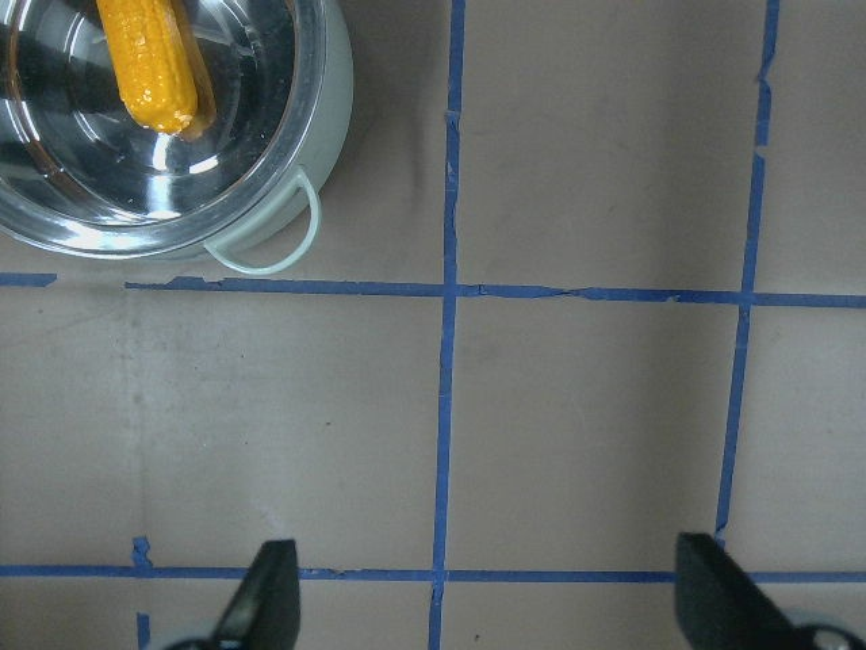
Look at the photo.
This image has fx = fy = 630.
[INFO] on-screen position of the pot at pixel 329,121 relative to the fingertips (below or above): above
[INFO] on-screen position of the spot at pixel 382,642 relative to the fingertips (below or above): below
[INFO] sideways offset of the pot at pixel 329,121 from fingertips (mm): 78 to the left
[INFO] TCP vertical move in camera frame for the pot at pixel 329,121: up
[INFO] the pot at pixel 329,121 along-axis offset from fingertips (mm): 235
